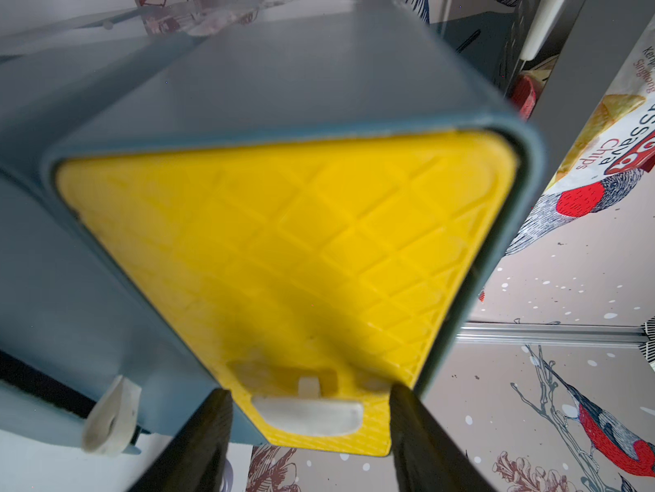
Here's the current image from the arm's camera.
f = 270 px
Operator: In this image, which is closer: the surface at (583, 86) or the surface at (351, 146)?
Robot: The surface at (351, 146).
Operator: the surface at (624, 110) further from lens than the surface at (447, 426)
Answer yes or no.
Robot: No.
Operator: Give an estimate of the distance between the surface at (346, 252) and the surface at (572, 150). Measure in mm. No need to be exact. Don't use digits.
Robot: Three hundred six millimetres.
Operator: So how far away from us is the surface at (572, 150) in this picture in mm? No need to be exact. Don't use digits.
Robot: Two hundred fifty-six millimetres.
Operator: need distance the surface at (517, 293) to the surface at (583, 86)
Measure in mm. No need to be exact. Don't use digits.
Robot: Six hundred millimetres.
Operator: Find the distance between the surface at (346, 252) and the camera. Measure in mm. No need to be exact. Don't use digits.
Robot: Fifty-two millimetres.
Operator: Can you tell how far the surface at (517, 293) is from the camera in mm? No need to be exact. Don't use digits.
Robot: Six hundred eighty-three millimetres.
